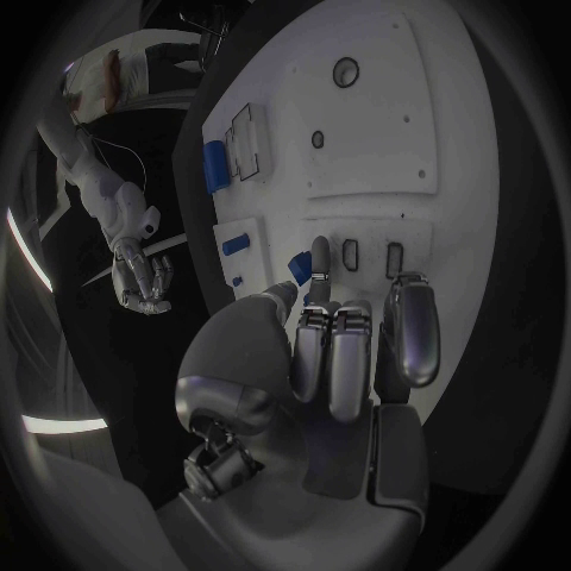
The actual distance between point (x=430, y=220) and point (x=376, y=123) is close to 6.6 centimetres.
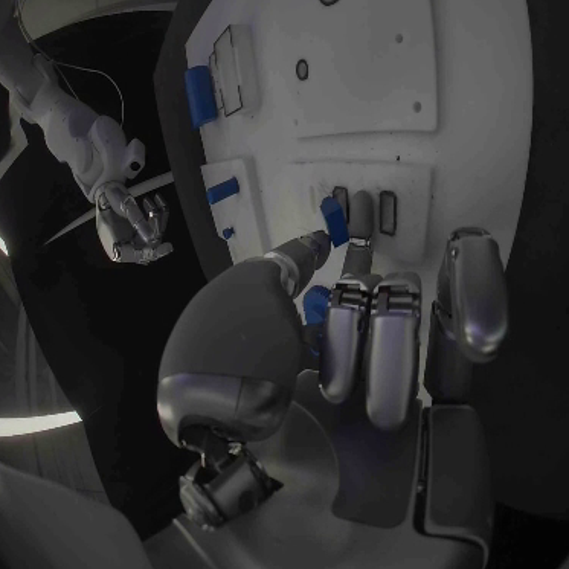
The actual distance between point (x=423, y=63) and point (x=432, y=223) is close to 7.3 centimetres.
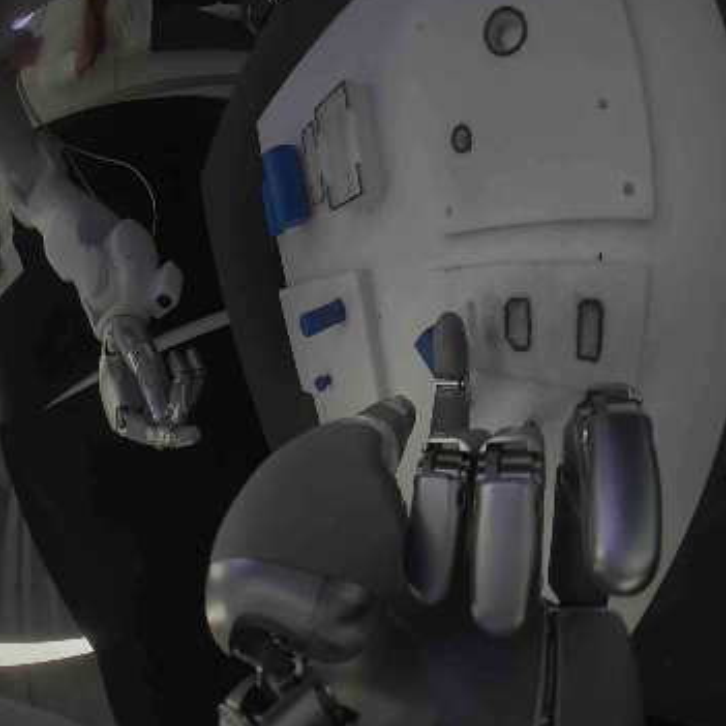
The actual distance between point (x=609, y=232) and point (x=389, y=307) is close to 15.1 centimetres.
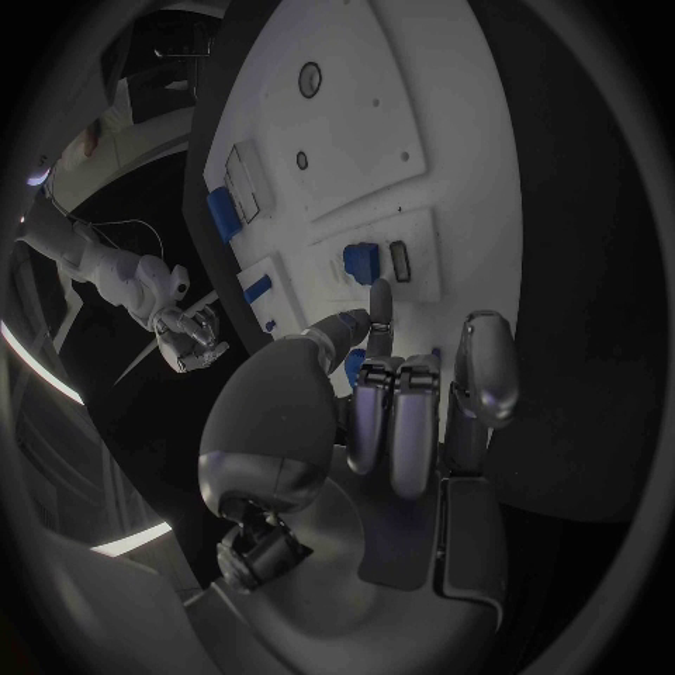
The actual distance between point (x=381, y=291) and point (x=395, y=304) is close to 2.9 centimetres.
